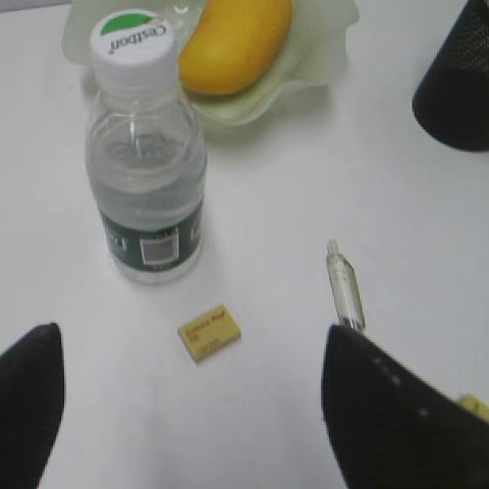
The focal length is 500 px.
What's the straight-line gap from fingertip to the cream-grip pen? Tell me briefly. The distance from the fingertips to the cream-grip pen is 21.1cm.
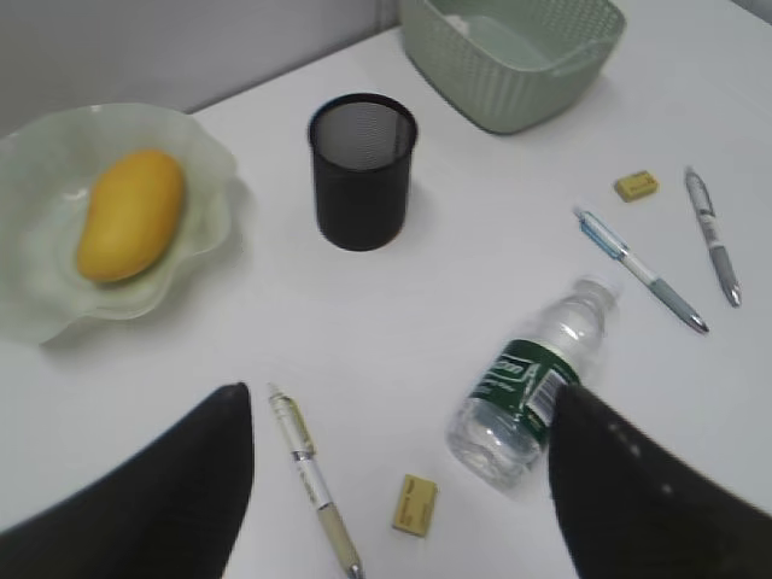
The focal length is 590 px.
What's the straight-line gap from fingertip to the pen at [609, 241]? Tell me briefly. The distance from the fingertips to the pen at [609, 241] is 42.1cm.
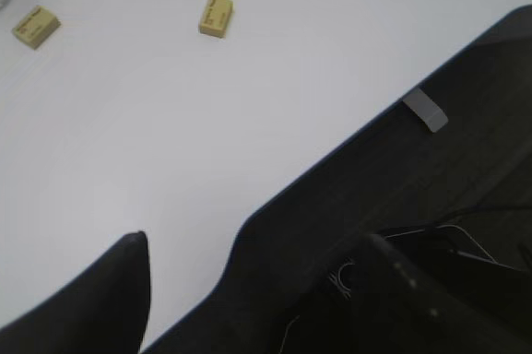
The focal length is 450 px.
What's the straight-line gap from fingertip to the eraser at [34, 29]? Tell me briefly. The distance from the fingertips to the eraser at [34, 29] is 32.4cm.
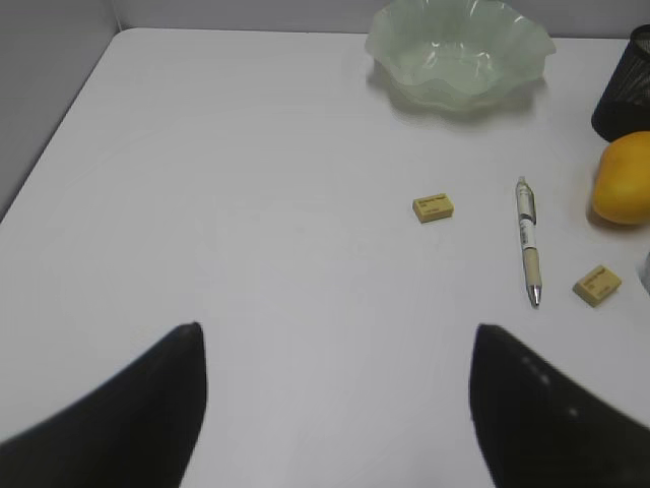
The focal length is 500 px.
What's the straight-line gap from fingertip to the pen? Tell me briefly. The distance from the fingertips to the pen is 38.4cm.
